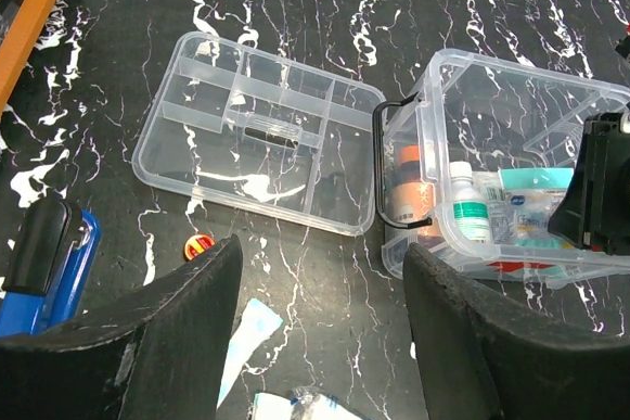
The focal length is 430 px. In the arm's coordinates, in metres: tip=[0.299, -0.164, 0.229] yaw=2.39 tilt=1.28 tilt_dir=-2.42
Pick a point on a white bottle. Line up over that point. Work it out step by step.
White bottle: at (471, 213)
Going straight down, the gripper lands at: (248, 320)
Offset right in the picture ≈ 0.184 m
Offset up in the picture ≈ 0.094 m
Picture right, in the arm's axes = (cos(yaw), sin(yaw)) = (cos(2.39), sin(2.39)) = (-0.731, 0.683)
Picture up, in the arm's axes = (-sin(yaw), cos(yaw)) = (-0.683, -0.731)
Move = offset right × picture right + offset up × picture up = 0.184 × (-0.731, 0.683) + 0.094 × (-0.683, -0.731) = (-0.199, 0.057) m
New position = tip + move = (0.299, -0.164) + (-0.199, 0.057) = (0.100, -0.107) m
Length of the move = √((-0.199)² + 0.057²) = 0.207 m
Lined up already (within 0.02 m)? 0.207 ≥ 0.02, so no
